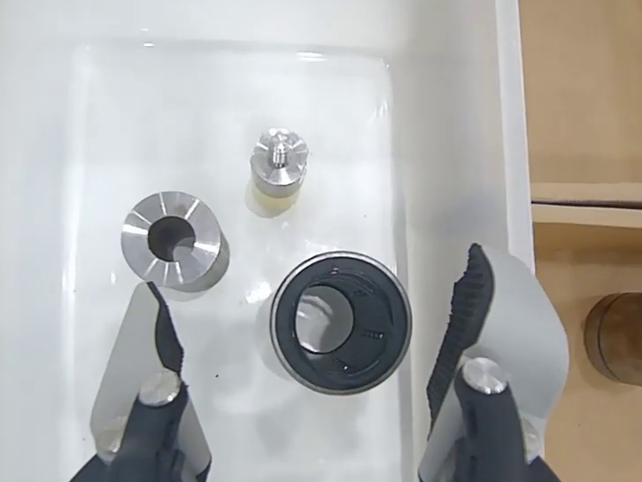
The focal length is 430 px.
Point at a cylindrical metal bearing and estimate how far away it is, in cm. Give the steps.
Position in the image: (174, 246)
Opposite edges: (121, 241), (226, 241)
Apparent span = 226 - 121 = 105 px
True span ≈ 3.9 cm
Depth = focal length · true span / apparent span = 430 · 3.9 / 105 = 16.0 cm
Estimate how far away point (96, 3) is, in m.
0.19
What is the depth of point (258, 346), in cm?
21.7
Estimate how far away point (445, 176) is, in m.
0.18
